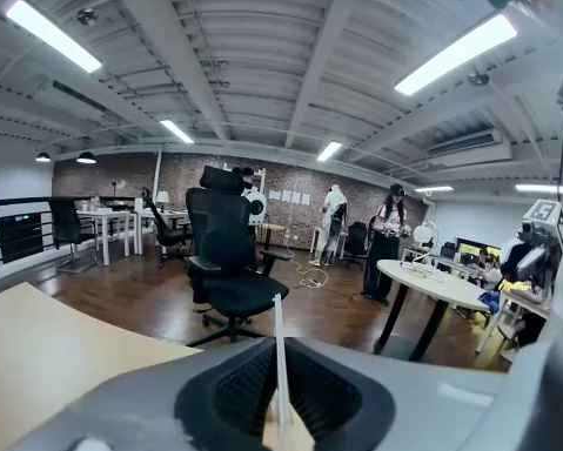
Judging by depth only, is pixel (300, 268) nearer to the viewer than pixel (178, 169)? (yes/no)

yes

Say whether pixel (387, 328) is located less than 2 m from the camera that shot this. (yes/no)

yes

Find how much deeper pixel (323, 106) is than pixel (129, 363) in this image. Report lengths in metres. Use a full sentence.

The camera's distance to pixel (323, 106) is greater than its distance to pixel (129, 363) by 2.42 m.

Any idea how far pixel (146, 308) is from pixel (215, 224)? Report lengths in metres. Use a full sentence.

A straight line from pixel (146, 308) to pixel (215, 224) would be 1.11 m long.

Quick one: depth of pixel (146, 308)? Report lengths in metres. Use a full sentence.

Pixel (146, 308) has a depth from the camera of 1.25 m.

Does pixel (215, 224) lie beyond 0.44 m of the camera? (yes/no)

yes

